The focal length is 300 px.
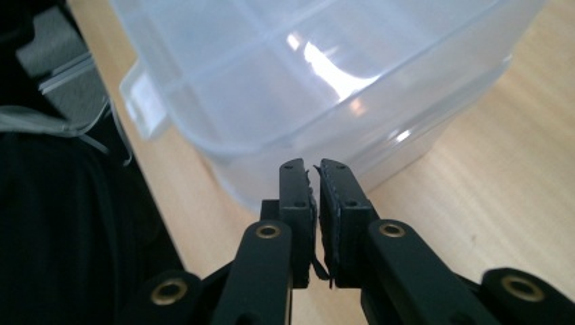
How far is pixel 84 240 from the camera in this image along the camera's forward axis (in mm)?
273

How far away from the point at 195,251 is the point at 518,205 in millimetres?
280

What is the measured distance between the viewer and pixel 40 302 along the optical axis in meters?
0.229

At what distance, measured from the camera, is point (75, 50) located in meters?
1.321

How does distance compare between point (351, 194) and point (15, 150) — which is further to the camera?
point (15, 150)

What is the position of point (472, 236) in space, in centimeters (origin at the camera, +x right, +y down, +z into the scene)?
(15.2, 6.0, 23.9)

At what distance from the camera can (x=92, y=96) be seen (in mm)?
1216

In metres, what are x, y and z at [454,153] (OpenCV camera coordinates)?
(0.153, -0.009, 0.266)

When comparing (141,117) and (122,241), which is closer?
(141,117)

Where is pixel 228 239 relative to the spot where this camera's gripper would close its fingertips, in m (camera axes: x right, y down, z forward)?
(-0.061, 0.060, 0.153)

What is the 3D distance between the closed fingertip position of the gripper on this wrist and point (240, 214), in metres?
0.172

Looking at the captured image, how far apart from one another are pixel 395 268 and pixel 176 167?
10.93 inches

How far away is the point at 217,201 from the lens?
28.0 cm

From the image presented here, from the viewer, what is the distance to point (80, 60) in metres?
1.292

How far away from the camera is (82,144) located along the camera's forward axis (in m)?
0.373

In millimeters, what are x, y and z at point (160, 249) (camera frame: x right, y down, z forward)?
(-137, 94, 319)

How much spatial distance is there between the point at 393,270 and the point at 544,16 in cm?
39.3

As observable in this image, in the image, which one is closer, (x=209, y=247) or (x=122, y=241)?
(x=209, y=247)

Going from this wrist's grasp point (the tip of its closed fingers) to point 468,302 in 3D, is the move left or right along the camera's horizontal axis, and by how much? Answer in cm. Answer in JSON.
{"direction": "right", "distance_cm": 2.1}

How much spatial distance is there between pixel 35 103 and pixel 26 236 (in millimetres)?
266

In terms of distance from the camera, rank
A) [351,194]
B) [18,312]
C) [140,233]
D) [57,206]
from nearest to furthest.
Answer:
[351,194] → [18,312] → [57,206] → [140,233]

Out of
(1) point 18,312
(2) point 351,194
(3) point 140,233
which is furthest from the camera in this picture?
(3) point 140,233

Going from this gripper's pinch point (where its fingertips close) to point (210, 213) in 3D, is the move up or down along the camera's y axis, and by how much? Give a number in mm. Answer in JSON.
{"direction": "down", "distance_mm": 39}

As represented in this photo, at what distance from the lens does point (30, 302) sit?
225 mm

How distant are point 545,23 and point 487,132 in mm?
146

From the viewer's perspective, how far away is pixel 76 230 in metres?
0.274

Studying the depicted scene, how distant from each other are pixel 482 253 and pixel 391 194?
3.25 inches
